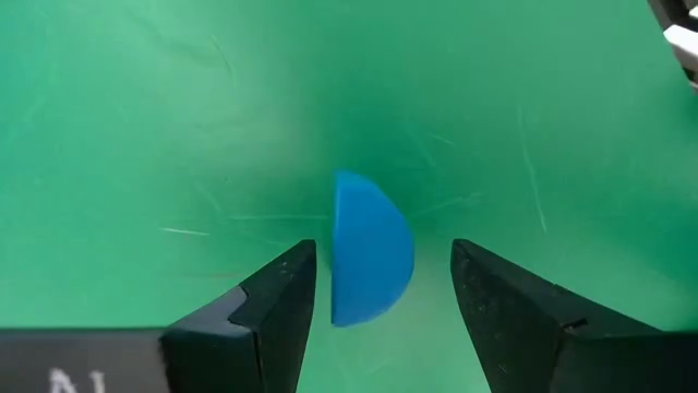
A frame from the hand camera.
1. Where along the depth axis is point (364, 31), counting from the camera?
about 0.106m
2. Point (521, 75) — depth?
about 0.111m
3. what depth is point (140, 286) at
about 0.117m
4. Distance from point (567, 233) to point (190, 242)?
about 0.128m
